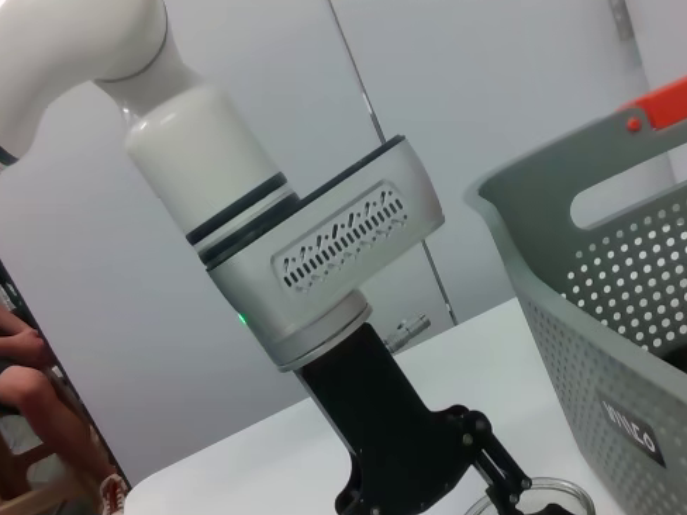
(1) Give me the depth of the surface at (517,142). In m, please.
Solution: 0.848
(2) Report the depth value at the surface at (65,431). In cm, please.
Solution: 205.4
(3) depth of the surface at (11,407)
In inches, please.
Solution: 79.1
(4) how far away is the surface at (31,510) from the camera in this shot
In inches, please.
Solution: 83.0
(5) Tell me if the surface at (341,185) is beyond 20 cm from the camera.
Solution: Yes.
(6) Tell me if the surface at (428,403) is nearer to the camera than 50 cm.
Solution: No.
